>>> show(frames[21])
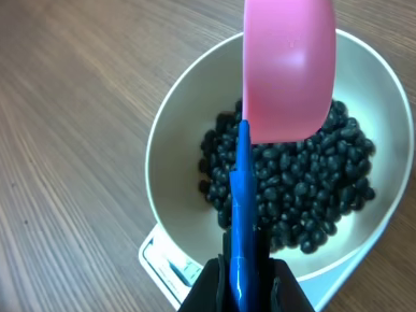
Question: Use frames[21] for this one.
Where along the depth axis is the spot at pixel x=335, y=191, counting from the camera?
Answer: Roughly 23.4 centimeters.

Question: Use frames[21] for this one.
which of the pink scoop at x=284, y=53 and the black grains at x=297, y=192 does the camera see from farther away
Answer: The black grains.

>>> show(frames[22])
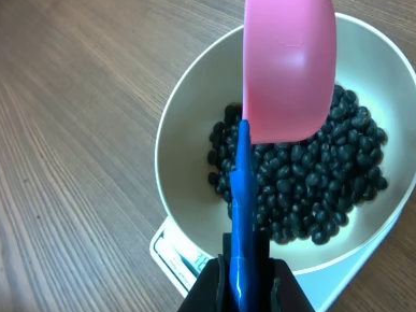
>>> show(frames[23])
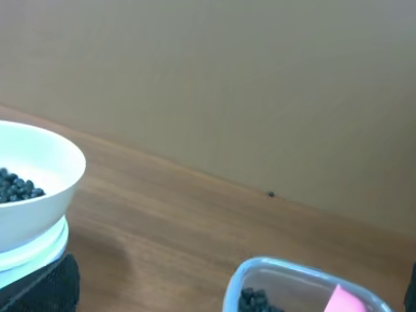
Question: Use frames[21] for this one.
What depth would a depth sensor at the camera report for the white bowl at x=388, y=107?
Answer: Roughly 19.8 centimeters.

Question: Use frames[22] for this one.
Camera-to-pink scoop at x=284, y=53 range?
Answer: Roughly 12.9 centimeters.

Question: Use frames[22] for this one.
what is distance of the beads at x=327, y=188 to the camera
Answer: Roughly 23.1 centimeters.

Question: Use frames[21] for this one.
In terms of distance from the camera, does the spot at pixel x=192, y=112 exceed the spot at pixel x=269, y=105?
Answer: Yep.

